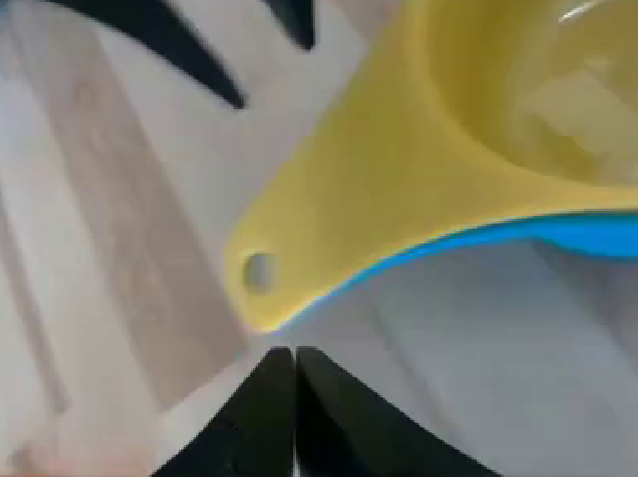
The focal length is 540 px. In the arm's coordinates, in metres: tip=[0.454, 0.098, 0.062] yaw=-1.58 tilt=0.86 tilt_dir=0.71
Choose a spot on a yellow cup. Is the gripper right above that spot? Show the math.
Yellow cup: at (538, 91)
Where the gripper would land: (404, 385)
Gap right in the picture: about 0.044 m
Gap up in the picture: about 0.073 m
Picture right, in the arm's axes = (cos(yaw), sin(yaw)) = (cos(-1.58), sin(-1.58)) = (-0.009, -1.000)
Picture up, in the arm's axes = (-sin(yaw), cos(yaw)) = (1.000, -0.009)
Move = gap right * picture right + gap up * picture up = 0.044 * (-0.009, -1.000) + 0.073 * (1.000, -0.009) = (0.073, -0.045) m
New position = tip + move = (0.454, 0.098) + (0.073, -0.045) = (0.527, 0.053) m
Distance to move = sqrt(0.073^2 + (-0.045)^2) = 0.086 m
Lined up (within 0.02 m)? 0.086 >= 0.02, so no
